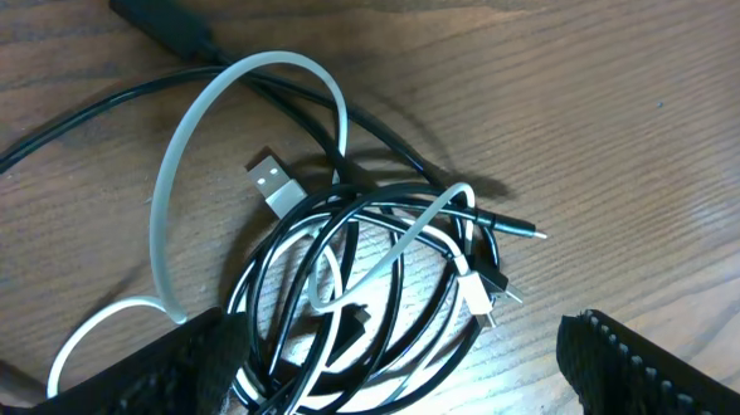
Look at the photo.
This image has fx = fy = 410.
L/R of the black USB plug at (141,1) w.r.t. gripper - Left
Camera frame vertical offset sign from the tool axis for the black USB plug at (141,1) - Up
